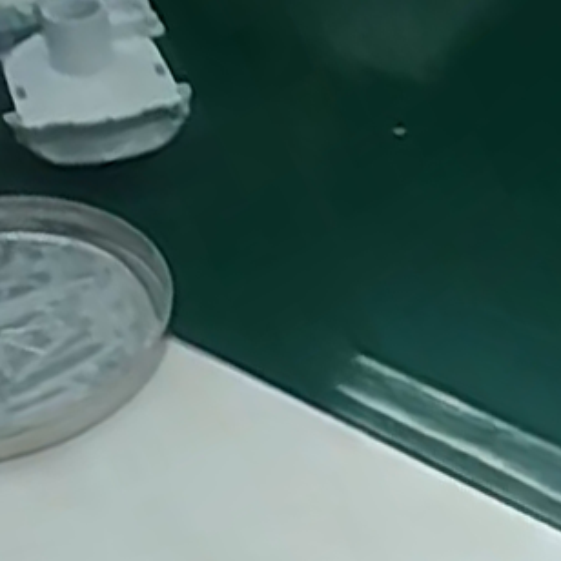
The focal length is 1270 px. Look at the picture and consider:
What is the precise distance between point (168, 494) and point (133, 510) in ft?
0.038

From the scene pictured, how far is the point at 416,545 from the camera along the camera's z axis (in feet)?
1.196

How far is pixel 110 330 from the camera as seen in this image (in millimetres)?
446

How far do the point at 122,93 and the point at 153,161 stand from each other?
31 millimetres

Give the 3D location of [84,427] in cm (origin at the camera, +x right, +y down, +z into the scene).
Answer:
(-6.2, 4.7, 40.9)

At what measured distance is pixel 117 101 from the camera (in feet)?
1.719

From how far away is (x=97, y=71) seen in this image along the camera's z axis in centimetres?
53.2

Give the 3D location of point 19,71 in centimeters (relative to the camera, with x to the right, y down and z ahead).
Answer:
(-10.9, -8.7, 54.7)

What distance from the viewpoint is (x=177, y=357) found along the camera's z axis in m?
0.433

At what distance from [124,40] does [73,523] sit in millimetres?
248

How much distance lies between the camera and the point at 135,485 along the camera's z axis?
38.3cm

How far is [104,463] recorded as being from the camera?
1.289 feet

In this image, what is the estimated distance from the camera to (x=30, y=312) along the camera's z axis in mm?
454

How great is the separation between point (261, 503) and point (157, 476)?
33mm

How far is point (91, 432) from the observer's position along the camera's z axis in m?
0.405

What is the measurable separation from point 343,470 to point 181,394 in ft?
0.208

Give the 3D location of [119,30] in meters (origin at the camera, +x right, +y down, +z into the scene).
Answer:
(-0.068, -0.106, 0.553)
